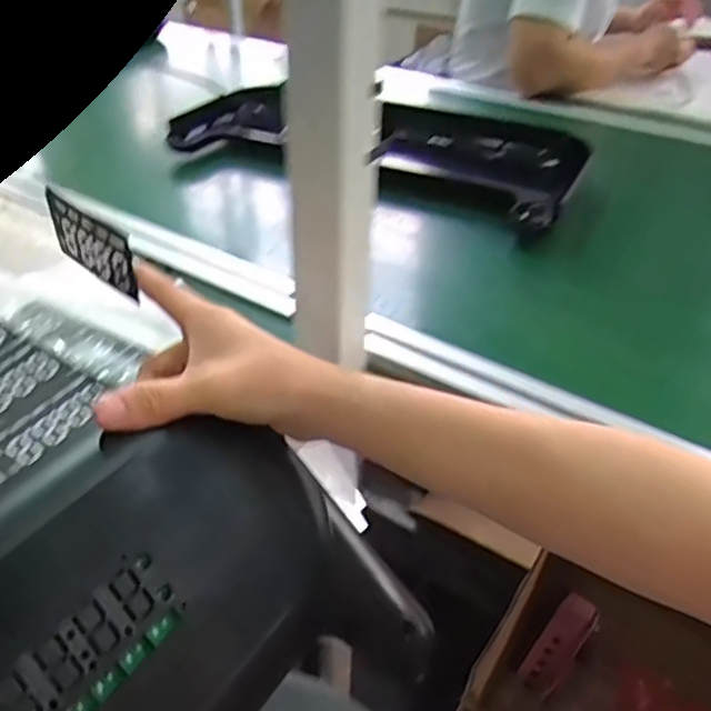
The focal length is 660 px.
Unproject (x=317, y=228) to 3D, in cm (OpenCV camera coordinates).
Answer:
(-2.4, -7.8, 40.6)

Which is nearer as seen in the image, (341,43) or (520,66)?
(341,43)

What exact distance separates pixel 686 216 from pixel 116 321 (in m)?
0.905

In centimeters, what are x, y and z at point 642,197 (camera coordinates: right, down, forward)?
(45.3, -25.0, 104.0)

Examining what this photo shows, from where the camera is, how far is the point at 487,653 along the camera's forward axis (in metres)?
0.708

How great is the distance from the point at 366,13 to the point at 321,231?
0.123 m

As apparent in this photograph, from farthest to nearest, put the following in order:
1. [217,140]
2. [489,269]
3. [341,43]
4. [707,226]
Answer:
[707,226]
[217,140]
[489,269]
[341,43]

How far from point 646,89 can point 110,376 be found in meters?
0.910

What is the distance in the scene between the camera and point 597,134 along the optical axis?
98.6cm

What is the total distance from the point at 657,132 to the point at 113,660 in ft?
3.082

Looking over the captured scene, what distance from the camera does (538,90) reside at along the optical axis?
40.96 inches

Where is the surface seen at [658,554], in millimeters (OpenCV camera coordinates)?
(141, 93, 307)

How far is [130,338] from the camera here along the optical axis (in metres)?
0.485

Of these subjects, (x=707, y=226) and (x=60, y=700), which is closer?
(x=60, y=700)

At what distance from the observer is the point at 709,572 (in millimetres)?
298

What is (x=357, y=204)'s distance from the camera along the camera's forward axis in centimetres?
40.4

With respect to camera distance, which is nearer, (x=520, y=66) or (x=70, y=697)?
(x=70, y=697)

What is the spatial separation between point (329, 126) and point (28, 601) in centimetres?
30.2

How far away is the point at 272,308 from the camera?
0.549 meters

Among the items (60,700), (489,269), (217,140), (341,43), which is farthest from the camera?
(217,140)

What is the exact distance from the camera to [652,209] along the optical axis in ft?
3.458

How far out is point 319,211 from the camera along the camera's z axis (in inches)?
15.68

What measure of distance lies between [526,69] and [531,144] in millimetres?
328
